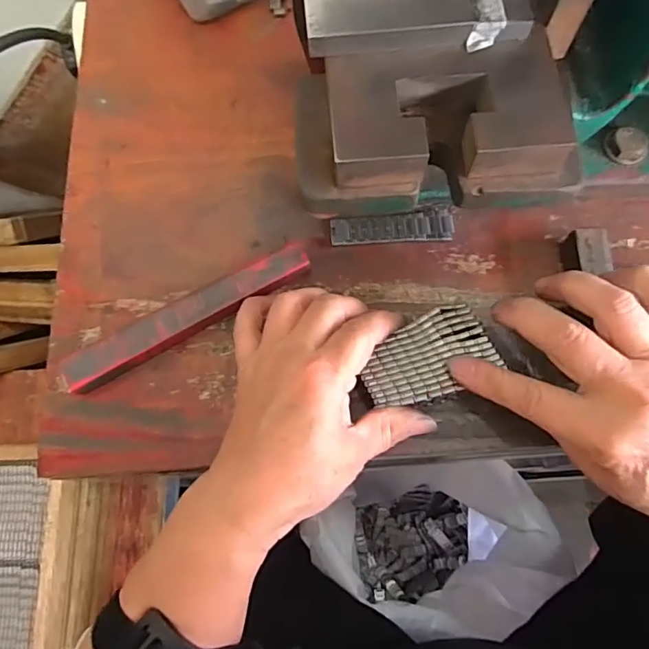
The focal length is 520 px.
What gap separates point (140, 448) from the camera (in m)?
0.288

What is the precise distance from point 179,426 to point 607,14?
1.025 ft

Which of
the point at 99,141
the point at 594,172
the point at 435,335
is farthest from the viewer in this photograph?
the point at 99,141

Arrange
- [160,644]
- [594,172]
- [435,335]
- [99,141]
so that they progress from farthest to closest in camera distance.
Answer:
[99,141], [594,172], [435,335], [160,644]

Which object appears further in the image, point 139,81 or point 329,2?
point 139,81

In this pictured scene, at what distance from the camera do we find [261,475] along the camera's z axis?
8.92 inches

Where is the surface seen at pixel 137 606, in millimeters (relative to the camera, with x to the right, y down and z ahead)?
(-84, 127, 232)

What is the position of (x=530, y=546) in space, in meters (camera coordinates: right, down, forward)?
(0.243, 0.262, 0.609)

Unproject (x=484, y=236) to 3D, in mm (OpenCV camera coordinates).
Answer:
(99, -54, 319)

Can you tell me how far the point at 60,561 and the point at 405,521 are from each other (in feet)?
2.046

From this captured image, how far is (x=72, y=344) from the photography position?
308 mm

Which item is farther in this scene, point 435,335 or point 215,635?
point 435,335

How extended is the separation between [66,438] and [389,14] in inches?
10.80

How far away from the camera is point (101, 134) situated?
0.353 metres

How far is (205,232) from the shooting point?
326 millimetres

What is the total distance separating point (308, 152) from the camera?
242mm

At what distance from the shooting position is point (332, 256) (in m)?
0.320

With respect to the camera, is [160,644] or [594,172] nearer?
[160,644]

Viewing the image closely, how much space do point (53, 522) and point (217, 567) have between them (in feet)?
0.832

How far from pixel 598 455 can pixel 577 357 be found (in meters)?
0.044

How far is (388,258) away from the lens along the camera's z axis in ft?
1.041

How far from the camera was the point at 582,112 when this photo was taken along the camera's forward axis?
10.09 inches

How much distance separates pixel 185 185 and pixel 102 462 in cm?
17.8
